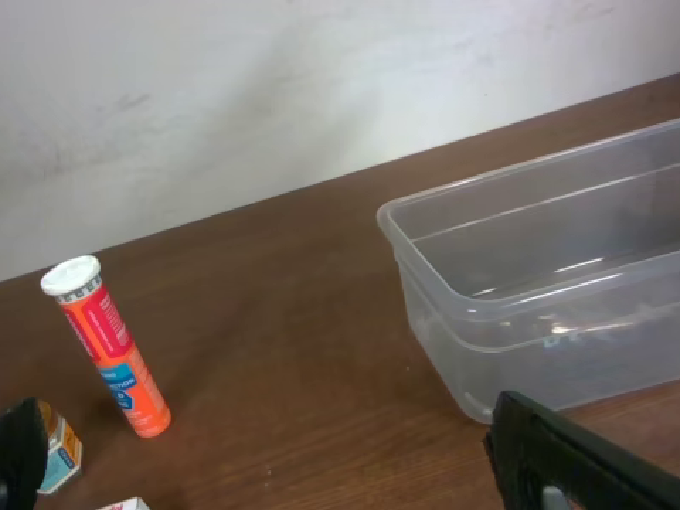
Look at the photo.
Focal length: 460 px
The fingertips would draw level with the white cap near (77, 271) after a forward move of 6 inches.
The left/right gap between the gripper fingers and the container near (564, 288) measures 5 inches right.
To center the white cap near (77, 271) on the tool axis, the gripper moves 4 inches left and 2 inches down.
